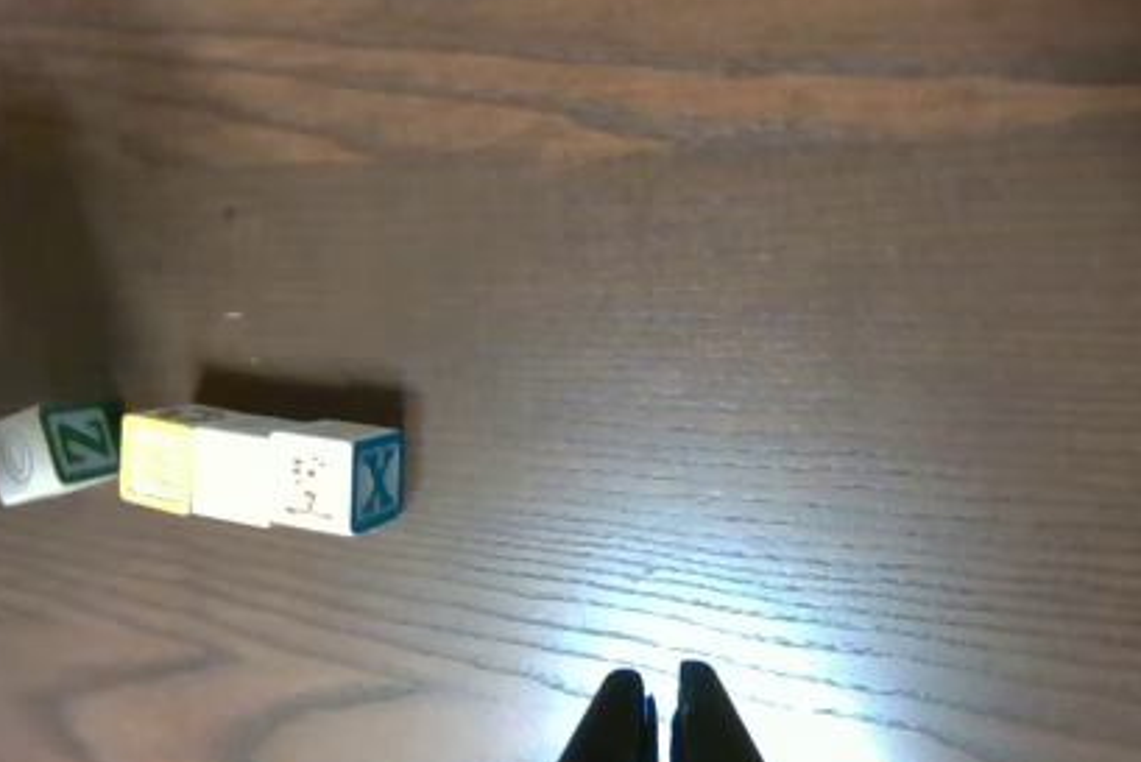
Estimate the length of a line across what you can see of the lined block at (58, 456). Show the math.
Real size ≈ 3.2 cm
Edge pixels: (46, 406), (67, 493)
Apparent size = √((67 - 46)² + (493 - 406)²) = 89 px
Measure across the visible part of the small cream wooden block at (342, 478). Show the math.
Real size ≈ 3.8 cm
Edge pixels: (280, 478), (403, 478)
Apparent size = 403 - 280 = 123 px
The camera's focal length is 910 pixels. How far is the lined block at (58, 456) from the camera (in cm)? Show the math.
Depth = focal length × real size / apparent size = 910 × 3.2 / 89 = 32.7 cm
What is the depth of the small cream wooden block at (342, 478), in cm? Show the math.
Depth = focal length × real size / apparent size = 910 × 3.8 / 123 = 28.1 cm
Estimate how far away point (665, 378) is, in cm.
27.5
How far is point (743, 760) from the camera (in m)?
0.072
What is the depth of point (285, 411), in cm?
31.8
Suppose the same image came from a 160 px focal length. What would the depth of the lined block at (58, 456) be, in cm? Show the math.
Depth = focal length × real size / apparent size = 160 × 3.2 / 89 = 5.8 cm
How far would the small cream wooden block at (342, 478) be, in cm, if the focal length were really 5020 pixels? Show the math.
Depth = focal length × real size / apparent size = 5020 × 3.8 / 123 = 155.1 cm
